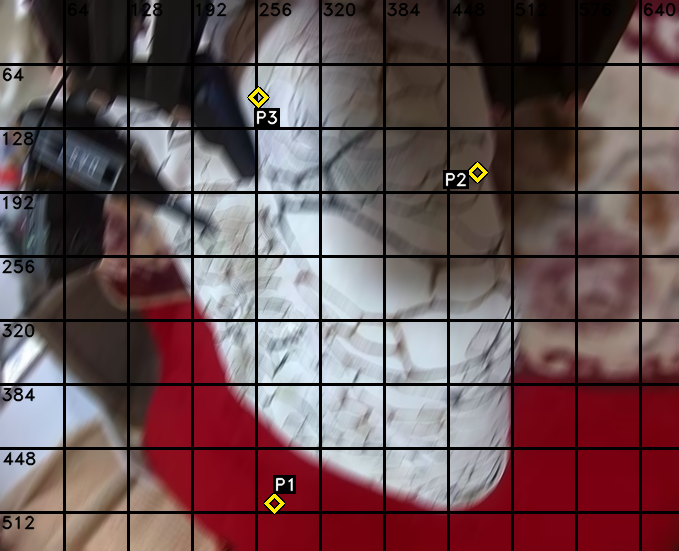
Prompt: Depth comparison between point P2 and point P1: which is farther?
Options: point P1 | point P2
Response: point P1

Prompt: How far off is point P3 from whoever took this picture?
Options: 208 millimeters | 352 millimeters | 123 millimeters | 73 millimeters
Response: 73 millimeters

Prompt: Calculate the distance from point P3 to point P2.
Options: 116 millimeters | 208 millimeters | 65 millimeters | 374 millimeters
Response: 65 millimeters

